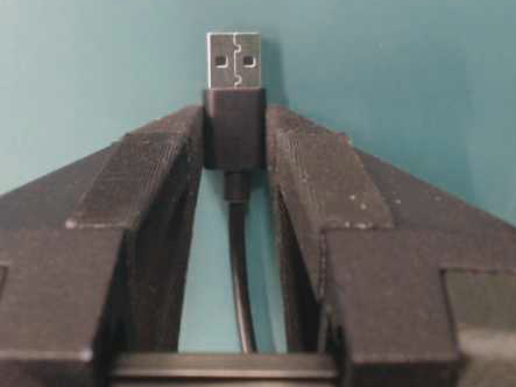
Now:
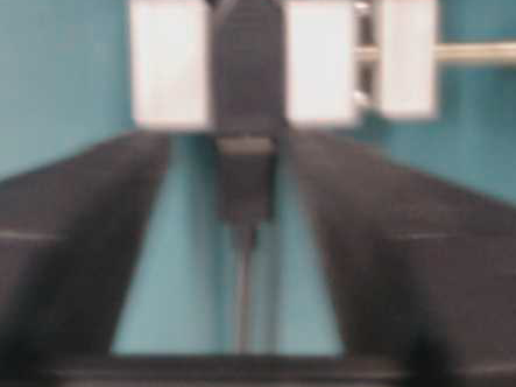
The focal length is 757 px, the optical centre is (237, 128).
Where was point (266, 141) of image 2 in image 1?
moved
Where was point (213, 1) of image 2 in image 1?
moved
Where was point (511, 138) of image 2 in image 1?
out of view
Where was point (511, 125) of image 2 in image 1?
out of view
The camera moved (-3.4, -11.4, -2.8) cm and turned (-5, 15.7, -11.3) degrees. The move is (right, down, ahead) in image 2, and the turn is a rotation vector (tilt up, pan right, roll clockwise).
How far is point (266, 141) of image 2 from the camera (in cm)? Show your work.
In image 1: it moved, so can't triangulate
Estimated depth: about 16.5 cm
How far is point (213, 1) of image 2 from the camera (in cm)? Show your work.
In image 1: it moved, so can't triangulate
Estimated depth: about 16.0 cm
